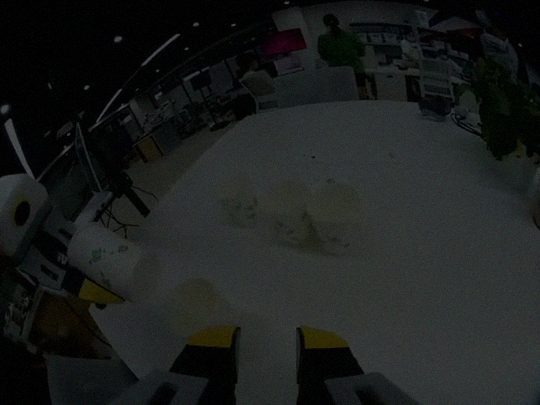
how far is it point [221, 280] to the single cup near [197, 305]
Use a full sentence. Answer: The 3D distance between point [221, 280] and the single cup near [197, 305] comes to 10.6 centimeters.
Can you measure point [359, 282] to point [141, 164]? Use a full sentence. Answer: The straight-line distance between point [359, 282] and point [141, 164] is 593.5 centimeters.
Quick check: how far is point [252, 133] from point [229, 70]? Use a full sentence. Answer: Between point [252, 133] and point [229, 70], the distance is 430.6 centimeters.
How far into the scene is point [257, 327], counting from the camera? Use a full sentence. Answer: From the viewpoint of this photo, point [257, 327] is 22.8 centimeters away.
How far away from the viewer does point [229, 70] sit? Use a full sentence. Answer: The depth of point [229, 70] is 397.1 centimeters.
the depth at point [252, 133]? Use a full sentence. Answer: From the lens, point [252, 133] is about 83.8 centimeters away.
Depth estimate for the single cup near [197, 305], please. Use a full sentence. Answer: From the lens, the single cup near [197, 305] is about 19.9 centimeters away.
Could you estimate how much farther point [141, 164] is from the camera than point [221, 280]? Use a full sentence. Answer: In this image, point [141, 164] is behind point [221, 280] by roughly 443.5 centimeters.
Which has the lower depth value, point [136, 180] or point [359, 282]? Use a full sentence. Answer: Measured from the camera, the closer of point [136, 180] and point [359, 282] is point [359, 282].
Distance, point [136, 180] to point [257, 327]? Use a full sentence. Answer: The vector from point [136, 180] to point [257, 327] has a length of 461.7 centimeters.
